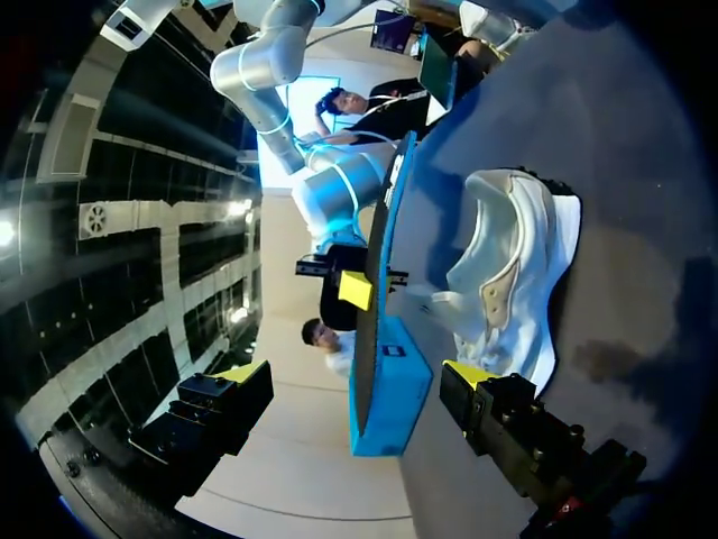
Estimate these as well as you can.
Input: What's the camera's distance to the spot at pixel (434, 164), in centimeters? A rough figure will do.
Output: 61 centimeters or so.
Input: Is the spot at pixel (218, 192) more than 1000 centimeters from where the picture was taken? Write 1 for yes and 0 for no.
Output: 0
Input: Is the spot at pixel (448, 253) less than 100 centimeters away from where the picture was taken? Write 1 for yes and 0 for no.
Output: 1
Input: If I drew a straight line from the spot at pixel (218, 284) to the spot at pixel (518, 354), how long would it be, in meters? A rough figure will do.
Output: It comes to 6.15 meters.
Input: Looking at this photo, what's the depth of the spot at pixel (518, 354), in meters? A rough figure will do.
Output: Maybe 0.17 meters.
